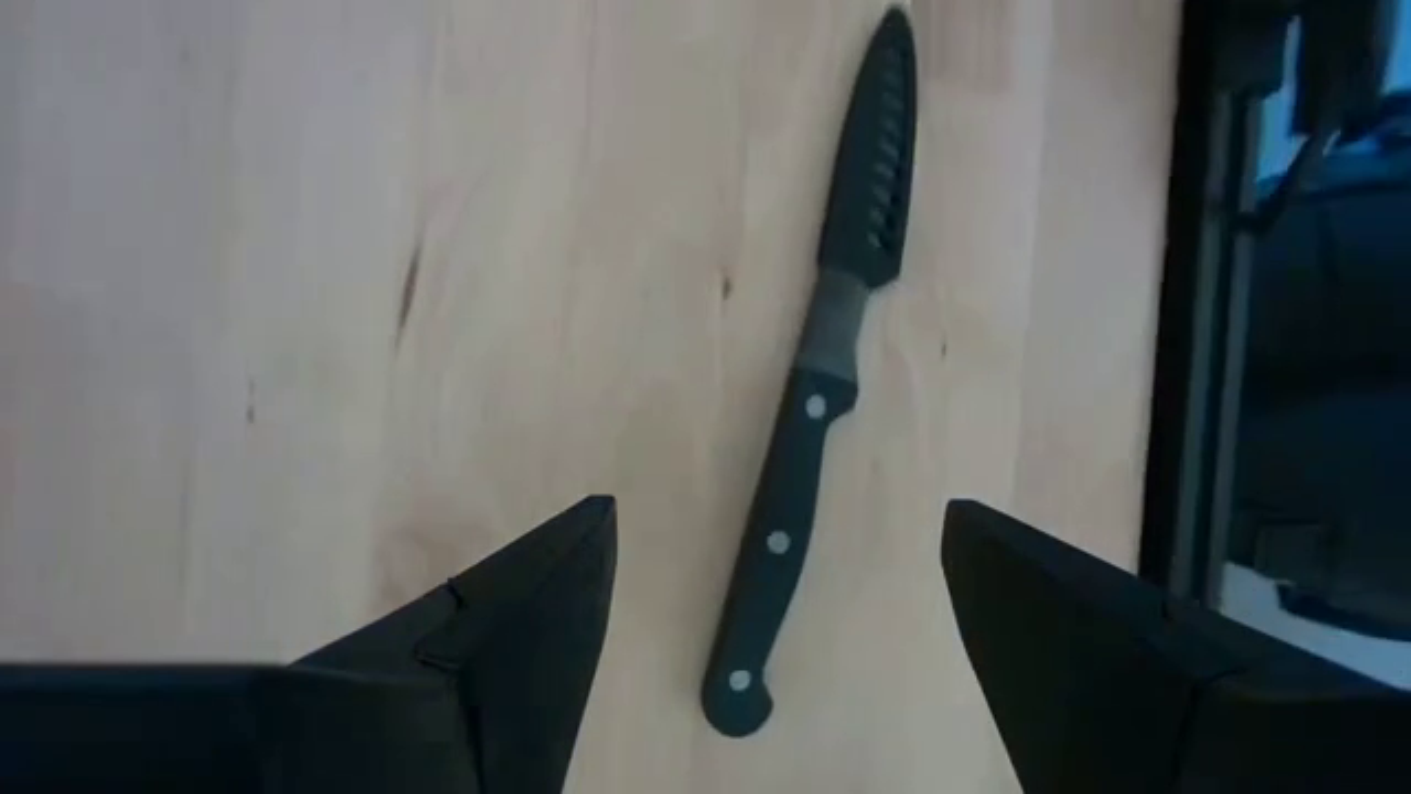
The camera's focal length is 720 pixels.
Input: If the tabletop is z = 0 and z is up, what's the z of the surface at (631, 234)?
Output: 0.0in
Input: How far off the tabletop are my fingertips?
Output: 3.9in
